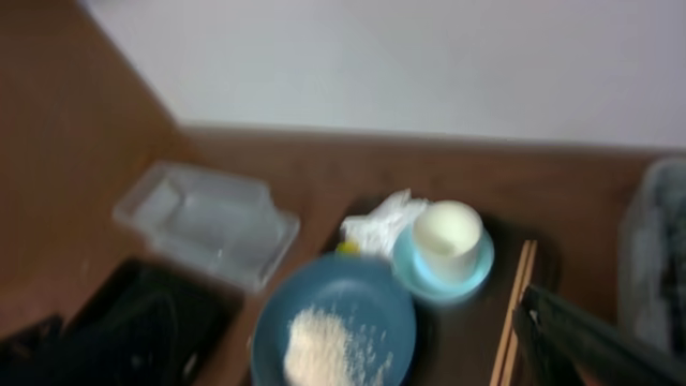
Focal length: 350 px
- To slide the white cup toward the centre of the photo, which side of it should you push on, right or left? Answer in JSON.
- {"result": "right"}
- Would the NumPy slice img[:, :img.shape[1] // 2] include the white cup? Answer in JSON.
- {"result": "no"}
